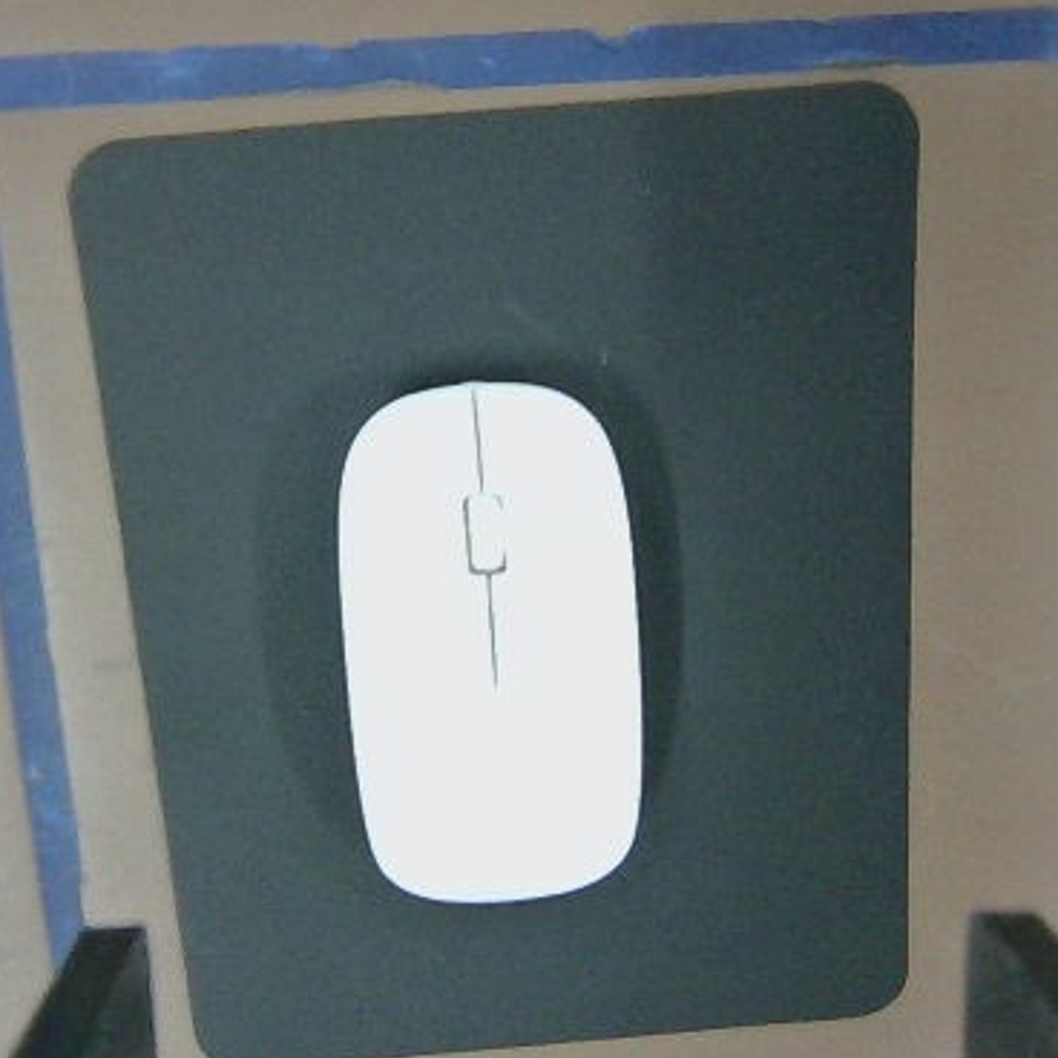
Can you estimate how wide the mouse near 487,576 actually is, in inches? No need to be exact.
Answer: My estimate is 2 inches.
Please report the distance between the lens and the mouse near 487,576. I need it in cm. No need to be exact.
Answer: The mouse near 487,576 sits about 26 centimetres away.
